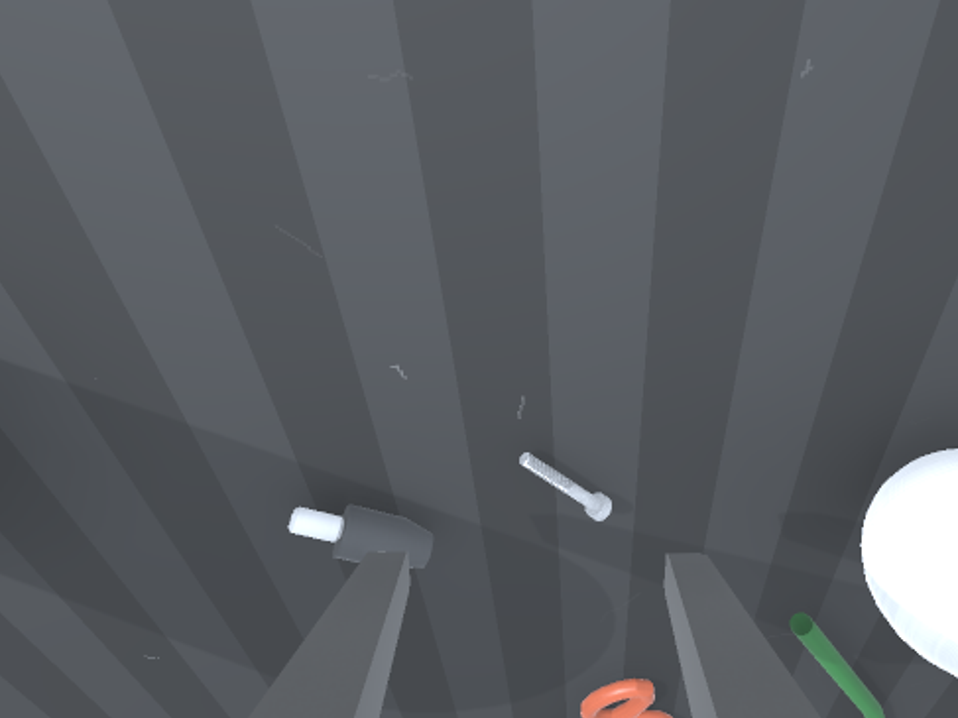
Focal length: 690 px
(1) how far from the bolt @ x=593, y=500 are the gripper tips right now
I need it in inches.
Solution: 1.1 inches
(2) quick check: the plug @ x=364, y=534 left or right of the tool tip
Solution: left
(3) State whether pixel x=73, y=699 appears left or right of the gripper.
Solution: left
(4) What's the horizontal offset of pixel x=933, y=425 from the tool tip in this view in inches?
Solution: 3.3 inches to the right
(5) What's the forward offset of the plug @ x=364, y=534 from the fingertips along the tool axis in inches?
Solution: 0.7 inches
(6) How far ahead of the fingertips, in the direction they point, is pixel x=73, y=699 in inches?
Solution: 2.2 inches
(7) Along the gripper's pointing direction, how far is the fingertip plane from pixel x=933, y=425 in inches?
Solution: 1.0 inches
